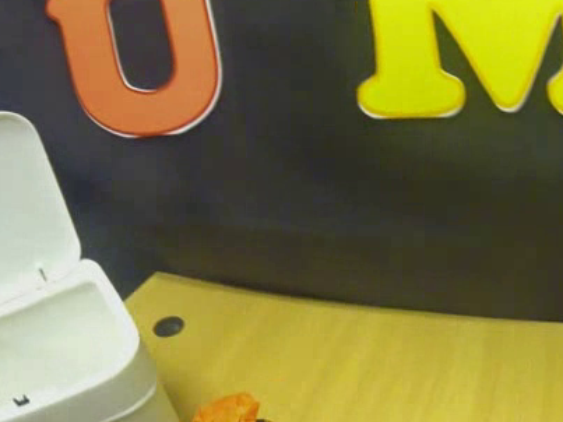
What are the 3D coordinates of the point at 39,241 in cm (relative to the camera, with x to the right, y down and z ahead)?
(-23.6, 3.2, 39.2)

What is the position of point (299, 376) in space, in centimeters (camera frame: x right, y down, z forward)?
(2.9, 25.2, 56.7)

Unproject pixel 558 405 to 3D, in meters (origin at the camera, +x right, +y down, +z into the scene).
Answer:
(0.355, 0.264, 0.427)

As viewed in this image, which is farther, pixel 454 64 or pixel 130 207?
pixel 130 207

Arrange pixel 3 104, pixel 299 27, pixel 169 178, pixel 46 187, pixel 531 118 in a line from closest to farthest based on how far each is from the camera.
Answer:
pixel 46 187
pixel 531 118
pixel 299 27
pixel 169 178
pixel 3 104

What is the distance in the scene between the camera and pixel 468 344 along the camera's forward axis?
56.4cm

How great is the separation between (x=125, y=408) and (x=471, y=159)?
0.44m

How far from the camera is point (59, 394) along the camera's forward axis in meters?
0.23

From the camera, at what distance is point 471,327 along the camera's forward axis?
0.59 metres

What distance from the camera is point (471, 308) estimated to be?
58.8cm

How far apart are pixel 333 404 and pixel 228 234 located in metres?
0.32

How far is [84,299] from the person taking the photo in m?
0.42

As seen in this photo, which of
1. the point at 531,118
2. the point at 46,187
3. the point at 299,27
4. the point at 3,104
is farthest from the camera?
the point at 3,104

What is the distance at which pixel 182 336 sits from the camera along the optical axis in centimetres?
68.1

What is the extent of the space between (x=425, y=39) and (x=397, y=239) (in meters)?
0.28

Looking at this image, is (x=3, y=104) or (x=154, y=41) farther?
(x=3, y=104)

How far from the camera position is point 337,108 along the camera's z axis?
20.27 inches

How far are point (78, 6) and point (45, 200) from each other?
42.1 centimetres

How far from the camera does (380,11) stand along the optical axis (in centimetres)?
43.8

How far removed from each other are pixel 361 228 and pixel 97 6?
1.764 ft

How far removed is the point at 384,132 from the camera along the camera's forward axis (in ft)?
1.65

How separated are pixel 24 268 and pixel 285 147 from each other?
35.1 centimetres

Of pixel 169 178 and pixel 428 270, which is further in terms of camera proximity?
pixel 169 178
